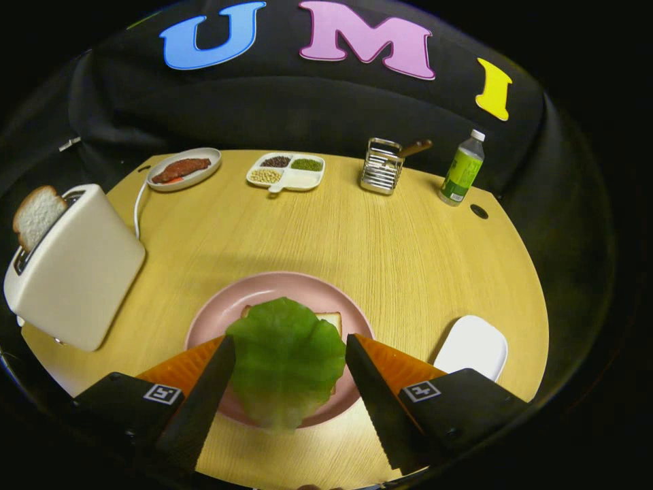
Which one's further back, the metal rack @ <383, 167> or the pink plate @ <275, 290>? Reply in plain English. That would be the metal rack.
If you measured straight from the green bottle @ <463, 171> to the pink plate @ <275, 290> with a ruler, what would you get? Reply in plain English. They're about 454 mm apart.
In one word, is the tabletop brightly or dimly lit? Brightly
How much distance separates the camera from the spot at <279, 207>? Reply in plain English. Estimated at 398 mm.
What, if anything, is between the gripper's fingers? A green, lettuce-like leaf is between the gripper's fingers.
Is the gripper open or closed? Open, fingers apart
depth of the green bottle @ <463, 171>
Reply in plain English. The camera is 387 mm from the green bottle @ <463, 171>.
